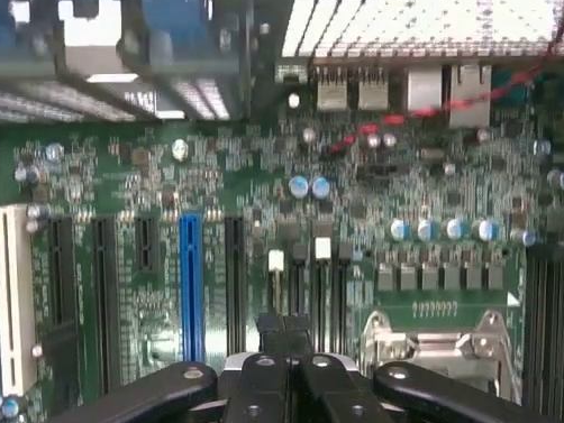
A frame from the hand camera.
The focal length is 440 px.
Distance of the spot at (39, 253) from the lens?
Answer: 20.4 centimetres.
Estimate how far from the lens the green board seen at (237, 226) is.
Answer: 20.1 centimetres.
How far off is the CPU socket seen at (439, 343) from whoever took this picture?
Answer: 21.6 centimetres.
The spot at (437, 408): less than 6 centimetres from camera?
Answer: No.
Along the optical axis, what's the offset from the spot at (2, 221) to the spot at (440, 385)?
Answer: -8.8 centimetres.
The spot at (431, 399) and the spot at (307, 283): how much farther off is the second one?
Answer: 11.6 centimetres.
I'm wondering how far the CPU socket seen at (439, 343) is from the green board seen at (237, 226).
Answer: 11.2 centimetres.
